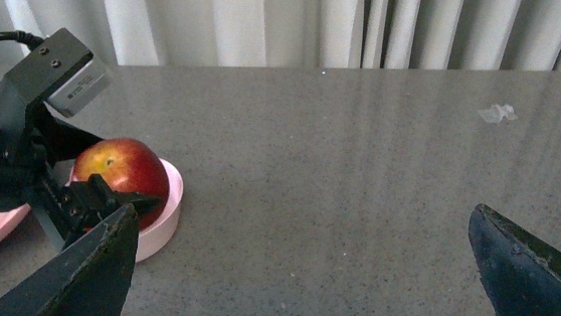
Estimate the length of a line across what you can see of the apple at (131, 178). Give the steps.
Actual size ≈ 7.5 cm
Edges: (90, 148), (165, 203)
Size in the image = √((165 − 90)² + (203 − 148)²) = 93 px
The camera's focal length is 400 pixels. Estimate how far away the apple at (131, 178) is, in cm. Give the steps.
Distance = focal length × actual size / size in the image = 400 × 7.5 / 93 = 32.3 cm
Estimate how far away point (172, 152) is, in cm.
49.4
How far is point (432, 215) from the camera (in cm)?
40.7
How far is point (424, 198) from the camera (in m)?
0.428
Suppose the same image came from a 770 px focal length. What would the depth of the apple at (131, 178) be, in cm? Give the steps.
Distance = focal length × actual size / size in the image = 770 × 7.5 / 93 = 62.1 cm
